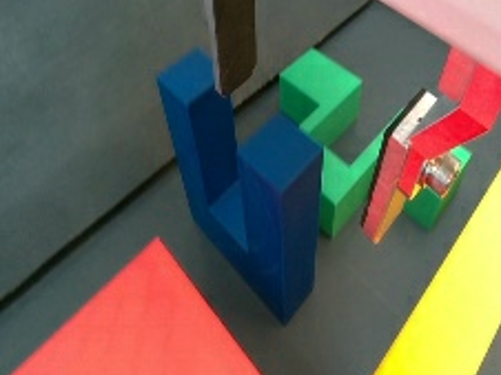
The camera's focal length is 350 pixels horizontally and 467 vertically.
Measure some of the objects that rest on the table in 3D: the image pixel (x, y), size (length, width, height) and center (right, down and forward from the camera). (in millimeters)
1. blue U-shaped block: [256, 200]; [98, 33, 100]; [-5, 9, 217] mm

